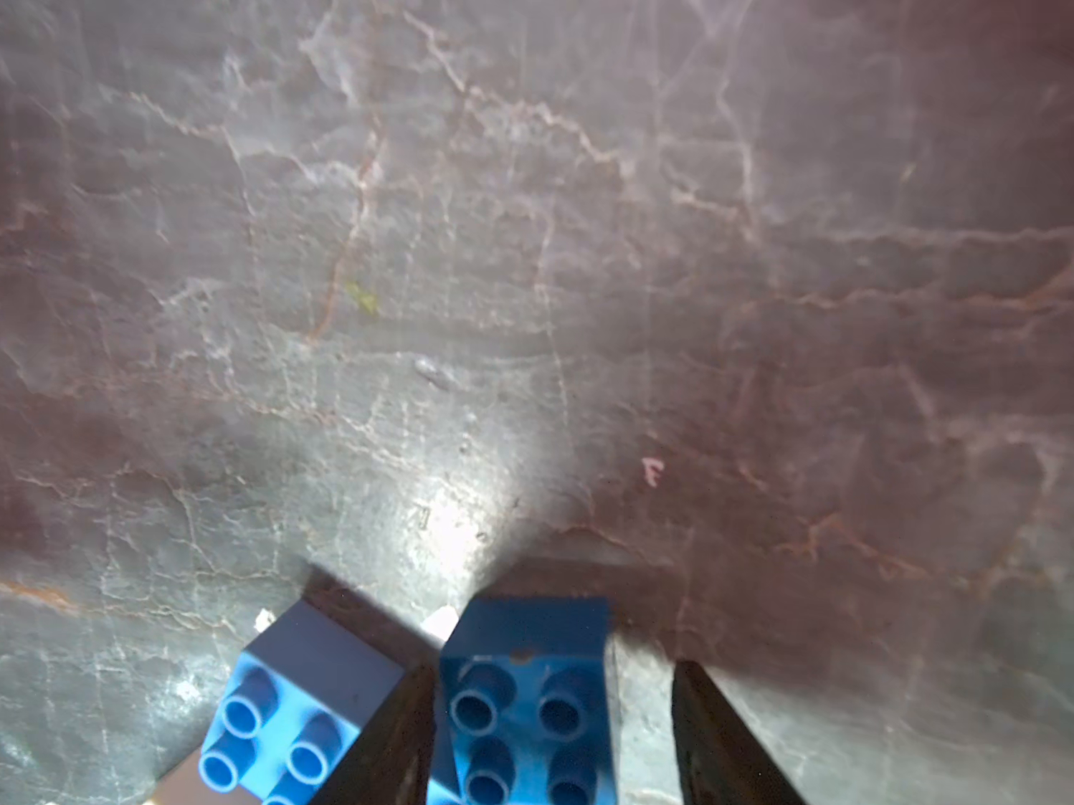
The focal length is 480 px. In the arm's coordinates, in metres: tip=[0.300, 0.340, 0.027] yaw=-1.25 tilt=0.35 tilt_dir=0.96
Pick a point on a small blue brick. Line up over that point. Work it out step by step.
Small blue brick: at (530, 709)
Going straight down, the gripper lands at: (549, 697)
Error right in the image ≈ -0.003 m
Error up in the image ≈ 0.001 m
Image right, in the arm's axes = (cos(yaw), sin(yaw)) = (cos(-1.25), sin(-1.25)) = (0.315, -0.949)
Image up, in the arm's axes = (-sin(yaw), cos(yaw)) = (0.949, 0.315)
Move = error right × image right + error up × image up = -0.003 × (0.315, -0.949) + 0.001 × (0.949, 0.315) = (0.000, 0.003) m
Target = tip + move = (0.300, 0.340) + (0.000, 0.003) = (0.300, 0.343) m
Distance to move = √(0.000² + 0.003²) = 0.003 m
Already lined up (within 0.02 m)? 0.003 < 0.02, so yes
